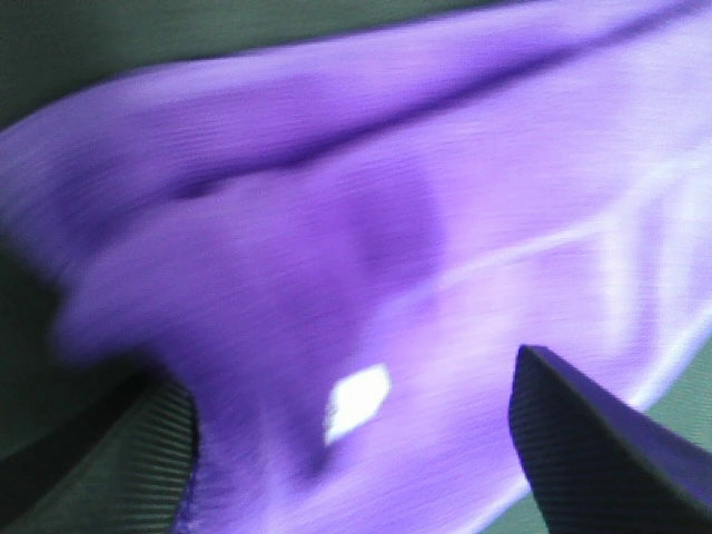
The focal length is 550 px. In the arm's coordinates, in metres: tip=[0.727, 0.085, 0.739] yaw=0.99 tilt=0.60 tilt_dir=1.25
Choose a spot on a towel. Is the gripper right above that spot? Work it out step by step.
Towel: at (445, 167)
Spot straight below the gripper: (325, 366)
Error right in the picture ≈ 0.033 m
Error up in the picture ≈ 0.046 m
Picture right, in the arm's axes = (cos(yaw), sin(yaw)) = (cos(0.99), sin(0.99)) = (0.549, 0.836)
Picture up, in the arm's axes = (-sin(yaw), cos(yaw)) = (-0.836, 0.549)
Move = error right · picture right + error up · picture up = 0.033 · (0.549, 0.836) + 0.046 · (-0.836, 0.549) = (-0.020, 0.053) m
Goal = tip + move = (0.727, 0.085) + (-0.020, 0.053) = (0.707, 0.138) m
Length of the move = √((-0.020)² + 0.053²) = 0.057 m
Lined up (within 0.02 m)? 0.057 ≥ 0.02, so no
